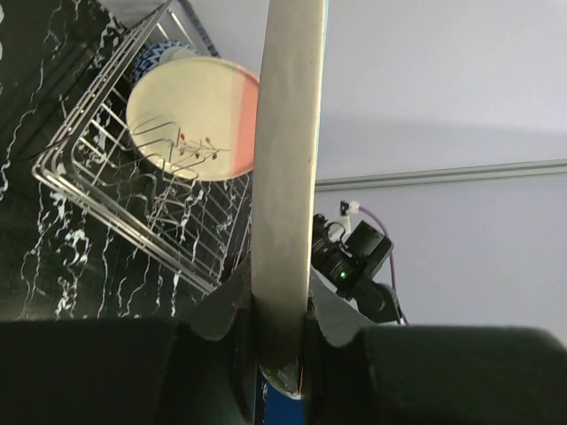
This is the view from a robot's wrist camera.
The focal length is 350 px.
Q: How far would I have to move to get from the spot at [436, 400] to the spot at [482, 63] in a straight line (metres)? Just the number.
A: 0.617
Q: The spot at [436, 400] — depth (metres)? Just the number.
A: 0.030
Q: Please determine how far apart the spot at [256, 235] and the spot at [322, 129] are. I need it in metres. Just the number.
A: 0.701
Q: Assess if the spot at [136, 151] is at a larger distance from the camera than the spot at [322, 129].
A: no
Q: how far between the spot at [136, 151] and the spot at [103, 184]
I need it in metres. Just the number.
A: 0.079
